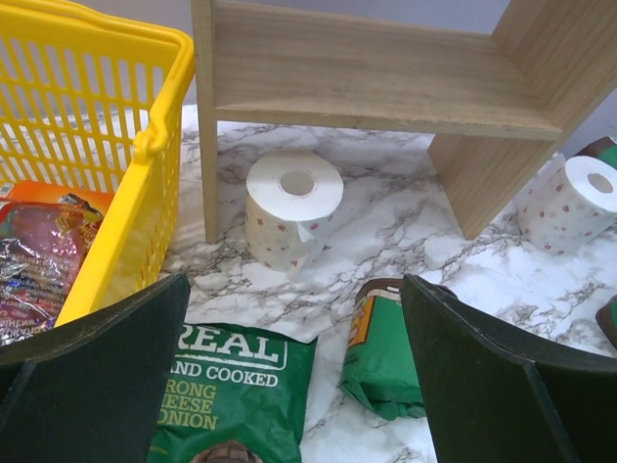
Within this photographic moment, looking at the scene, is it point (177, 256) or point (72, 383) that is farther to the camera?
point (177, 256)

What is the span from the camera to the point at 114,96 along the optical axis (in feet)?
1.306

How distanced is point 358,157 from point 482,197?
0.211 meters

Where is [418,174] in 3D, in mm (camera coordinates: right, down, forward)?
(187, -97, 655)

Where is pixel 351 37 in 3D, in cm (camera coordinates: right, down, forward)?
(5.1, -22.7, 45.0)

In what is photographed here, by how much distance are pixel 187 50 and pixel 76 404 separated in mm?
322

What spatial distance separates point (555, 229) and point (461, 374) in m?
0.584

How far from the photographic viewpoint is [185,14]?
1.744ft

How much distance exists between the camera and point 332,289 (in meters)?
0.497

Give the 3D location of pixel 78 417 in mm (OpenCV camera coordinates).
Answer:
(-49, 40, 80)

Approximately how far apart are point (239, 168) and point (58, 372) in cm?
53.4

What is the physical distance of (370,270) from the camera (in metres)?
0.524

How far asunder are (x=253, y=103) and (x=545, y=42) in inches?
13.76

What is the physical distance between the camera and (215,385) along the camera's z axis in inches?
14.38

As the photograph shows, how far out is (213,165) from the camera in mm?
394

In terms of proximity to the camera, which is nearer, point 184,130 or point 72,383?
point 72,383

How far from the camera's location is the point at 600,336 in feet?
1.735

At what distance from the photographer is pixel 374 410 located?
37.9cm

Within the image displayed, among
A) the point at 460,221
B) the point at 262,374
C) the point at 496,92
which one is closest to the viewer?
the point at 262,374

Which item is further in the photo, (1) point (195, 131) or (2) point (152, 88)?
(1) point (195, 131)

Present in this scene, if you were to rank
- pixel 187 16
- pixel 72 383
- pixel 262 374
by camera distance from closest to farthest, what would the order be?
pixel 72 383
pixel 262 374
pixel 187 16

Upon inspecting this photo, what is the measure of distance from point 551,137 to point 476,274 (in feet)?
0.704

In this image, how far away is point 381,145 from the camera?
0.683m
